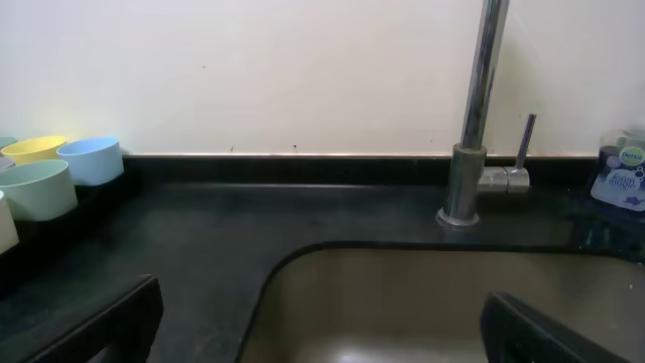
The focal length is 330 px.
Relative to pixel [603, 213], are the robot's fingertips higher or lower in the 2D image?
lower

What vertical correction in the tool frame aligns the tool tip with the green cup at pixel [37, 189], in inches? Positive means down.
4.0

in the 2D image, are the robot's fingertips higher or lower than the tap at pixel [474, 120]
lower

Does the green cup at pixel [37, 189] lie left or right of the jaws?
left

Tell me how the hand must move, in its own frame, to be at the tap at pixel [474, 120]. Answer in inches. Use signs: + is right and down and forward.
(6.3, 1.2, 11.1)

